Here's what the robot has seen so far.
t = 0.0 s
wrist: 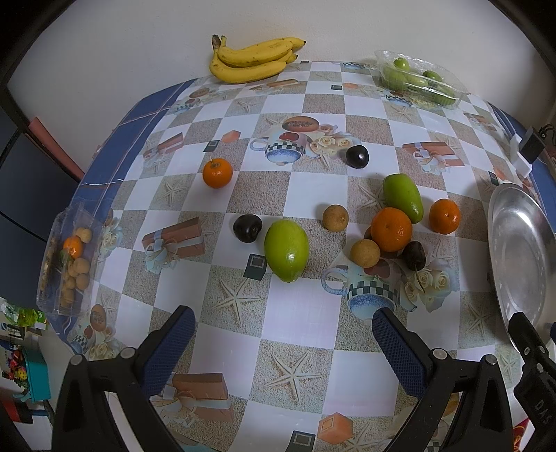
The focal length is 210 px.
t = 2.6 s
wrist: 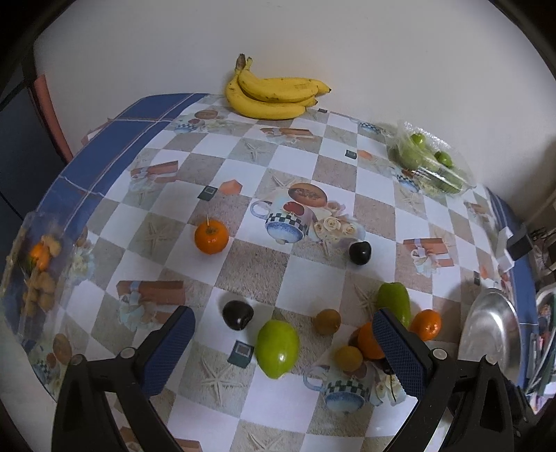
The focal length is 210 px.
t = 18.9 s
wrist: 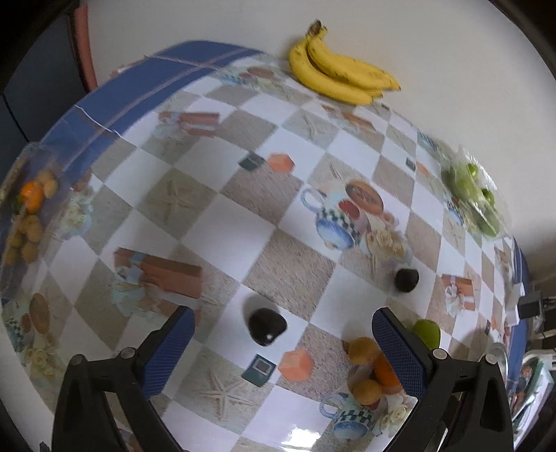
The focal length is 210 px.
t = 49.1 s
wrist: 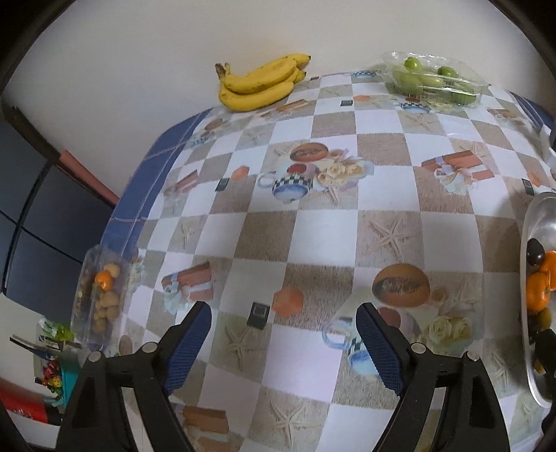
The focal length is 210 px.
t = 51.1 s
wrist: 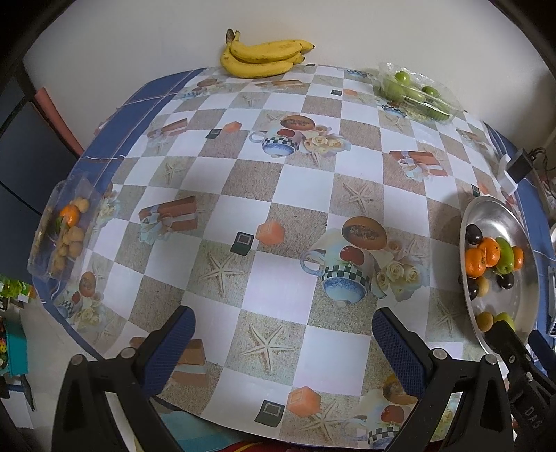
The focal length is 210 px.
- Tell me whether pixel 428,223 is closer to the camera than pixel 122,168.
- yes
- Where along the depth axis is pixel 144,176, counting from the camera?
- It's roughly 27.9 centimeters from the lens.
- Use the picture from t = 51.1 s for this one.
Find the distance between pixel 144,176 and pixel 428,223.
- Best guess: 42.0 centimeters.
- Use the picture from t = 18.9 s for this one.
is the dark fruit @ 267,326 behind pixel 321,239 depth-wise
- no
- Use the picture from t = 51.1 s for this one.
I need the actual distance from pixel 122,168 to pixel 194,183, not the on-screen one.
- Close to 19.0 centimeters.
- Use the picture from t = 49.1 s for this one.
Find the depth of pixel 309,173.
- Depth: 24.9 centimeters.
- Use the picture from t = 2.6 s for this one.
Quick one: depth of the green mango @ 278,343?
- Approximately 16.1 centimeters.
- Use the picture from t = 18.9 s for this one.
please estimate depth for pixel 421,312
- Depth: 19.7 centimeters.
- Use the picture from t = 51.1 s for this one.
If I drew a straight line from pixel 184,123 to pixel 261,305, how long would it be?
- Approximately 34.4 centimeters.
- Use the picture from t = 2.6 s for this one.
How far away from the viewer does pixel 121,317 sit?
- 18.1 centimeters or so.
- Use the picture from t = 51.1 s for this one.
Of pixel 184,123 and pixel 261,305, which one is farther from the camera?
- The farther one is pixel 184,123.
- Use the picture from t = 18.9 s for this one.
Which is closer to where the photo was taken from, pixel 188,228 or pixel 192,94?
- Pixel 188,228, by the look of it.
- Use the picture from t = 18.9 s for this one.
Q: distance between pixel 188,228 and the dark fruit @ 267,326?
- Somewhere around 10.9 centimeters.
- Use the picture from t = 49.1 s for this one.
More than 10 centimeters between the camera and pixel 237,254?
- yes
